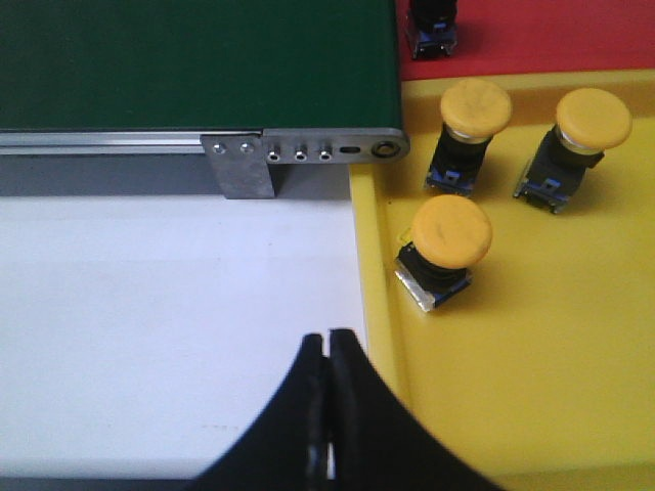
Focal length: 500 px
Q1. Range to the spot at (35, 166), in millimetres? No need to be exact. Digits only.
A1. 351

Q2. does the spot at (599, 150) sit further than 150mm away from the lens
True or false?
A2. True.

Q3. Any idea how far the spot at (640, 30) is from the spot at (465, 213), in millimetres? No need to be exact. Digits only.
A3. 268

